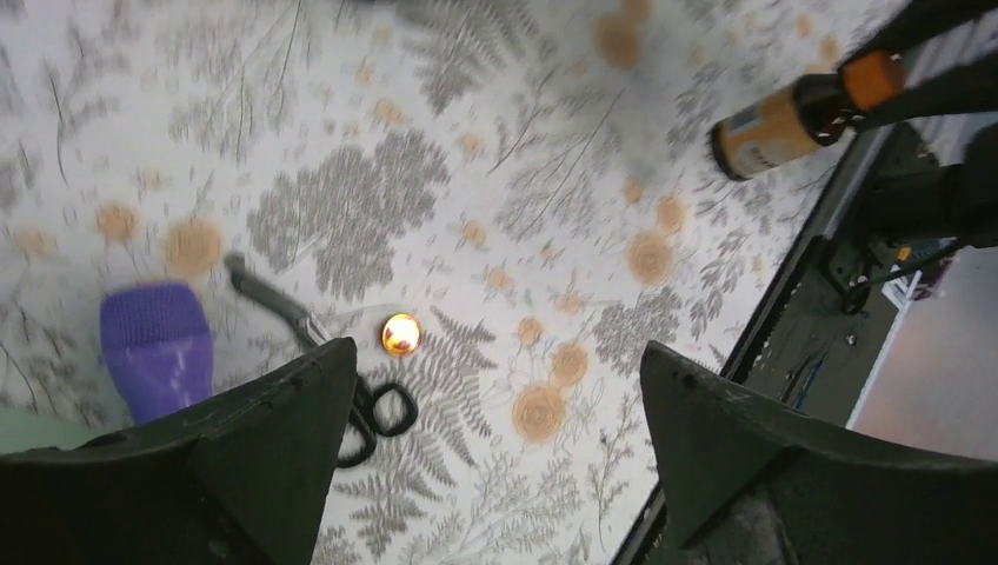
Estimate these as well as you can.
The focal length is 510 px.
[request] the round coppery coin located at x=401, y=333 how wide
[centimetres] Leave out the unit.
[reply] 2.4
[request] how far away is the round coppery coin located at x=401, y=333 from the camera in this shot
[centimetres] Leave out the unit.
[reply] 31.7
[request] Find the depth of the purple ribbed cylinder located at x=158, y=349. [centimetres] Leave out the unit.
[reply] 23.6
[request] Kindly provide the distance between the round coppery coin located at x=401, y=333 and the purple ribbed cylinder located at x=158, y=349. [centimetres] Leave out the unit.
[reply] 12.8
